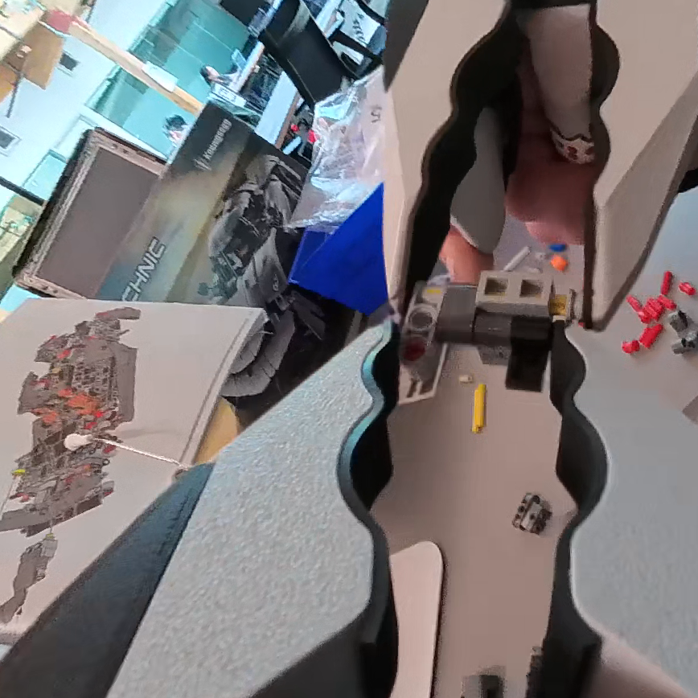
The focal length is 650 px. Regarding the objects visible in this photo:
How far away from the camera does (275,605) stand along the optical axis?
0.07 metres

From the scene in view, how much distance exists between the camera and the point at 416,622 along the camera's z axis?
42.1 centimetres

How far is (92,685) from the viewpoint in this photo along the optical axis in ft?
0.22

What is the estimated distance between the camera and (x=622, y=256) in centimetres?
12.9

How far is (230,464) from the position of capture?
97mm

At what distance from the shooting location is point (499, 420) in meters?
0.46

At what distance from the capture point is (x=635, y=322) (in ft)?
1.24

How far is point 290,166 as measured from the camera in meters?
0.87
